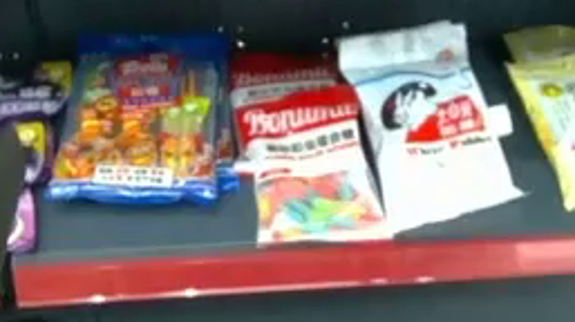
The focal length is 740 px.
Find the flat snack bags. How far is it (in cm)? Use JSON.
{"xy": [146, 141], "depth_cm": 70.1}
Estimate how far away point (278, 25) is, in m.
0.82
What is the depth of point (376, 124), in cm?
71.1
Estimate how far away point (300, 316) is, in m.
1.06
